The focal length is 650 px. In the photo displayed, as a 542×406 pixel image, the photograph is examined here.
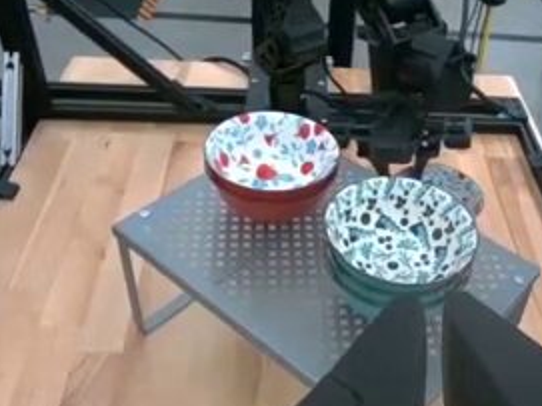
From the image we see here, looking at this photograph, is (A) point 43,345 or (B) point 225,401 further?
(A) point 43,345

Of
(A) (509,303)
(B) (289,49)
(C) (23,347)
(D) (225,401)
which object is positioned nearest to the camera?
(A) (509,303)

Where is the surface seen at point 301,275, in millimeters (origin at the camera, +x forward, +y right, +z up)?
(560, 28, -62)

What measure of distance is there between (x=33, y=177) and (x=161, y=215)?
0.338m

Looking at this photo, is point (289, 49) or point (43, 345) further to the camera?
point (289, 49)

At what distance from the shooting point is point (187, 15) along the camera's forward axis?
118.27 inches

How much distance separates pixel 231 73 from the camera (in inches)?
42.51

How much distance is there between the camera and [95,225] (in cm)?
81.9

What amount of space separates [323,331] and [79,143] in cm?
55.3

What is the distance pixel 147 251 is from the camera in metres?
0.585

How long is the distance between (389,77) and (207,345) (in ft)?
1.184

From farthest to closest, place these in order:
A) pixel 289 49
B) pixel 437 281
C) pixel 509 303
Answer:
1. pixel 289 49
2. pixel 509 303
3. pixel 437 281

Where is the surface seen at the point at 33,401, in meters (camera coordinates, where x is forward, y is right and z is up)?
(0.640, -0.217, -0.184)

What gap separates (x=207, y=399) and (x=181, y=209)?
0.185 meters

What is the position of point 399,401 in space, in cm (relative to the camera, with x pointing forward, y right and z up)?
(6.7, 1.4, -2.1)

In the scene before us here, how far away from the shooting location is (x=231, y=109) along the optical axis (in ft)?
3.207

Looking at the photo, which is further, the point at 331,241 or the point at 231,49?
the point at 231,49

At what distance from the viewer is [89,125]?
38.37 inches

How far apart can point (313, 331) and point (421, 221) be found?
0.122 m

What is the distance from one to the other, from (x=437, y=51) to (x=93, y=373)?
47.9cm

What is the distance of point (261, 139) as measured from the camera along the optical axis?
600 millimetres

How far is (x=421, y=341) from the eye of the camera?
0.084 metres

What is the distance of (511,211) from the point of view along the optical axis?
2.758 ft
